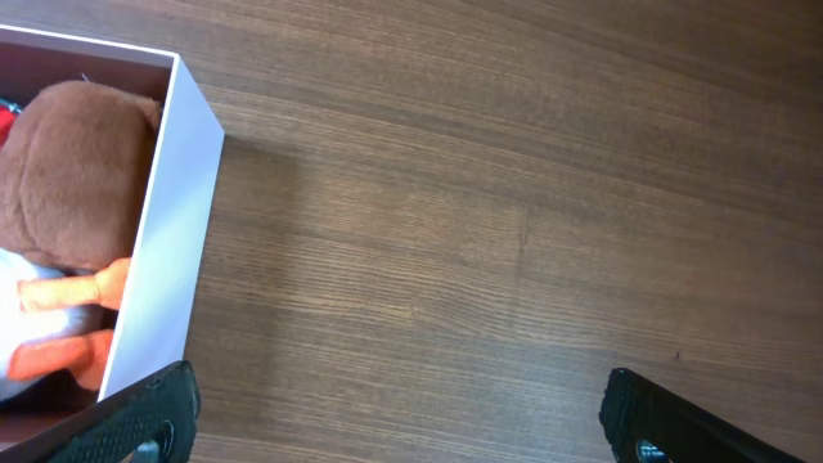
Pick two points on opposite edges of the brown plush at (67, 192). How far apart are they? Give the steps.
Real size: about 9.6 cm
Endpoints: (52, 266), (91, 82)
Size in pixels = sqrt((91 - 52)^2 + (266 - 82)^2) = 188 px
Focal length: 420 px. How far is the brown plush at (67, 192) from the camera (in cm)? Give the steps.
Depth = focal length * real size / size in pixels = 420 * 9.6 / 188 = 21.4 cm
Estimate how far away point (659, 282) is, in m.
0.332
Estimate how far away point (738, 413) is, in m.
0.317
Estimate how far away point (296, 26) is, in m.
0.332
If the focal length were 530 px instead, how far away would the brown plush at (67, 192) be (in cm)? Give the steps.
Depth = focal length * real size / size in pixels = 530 * 9.6 / 188 = 27.1 cm
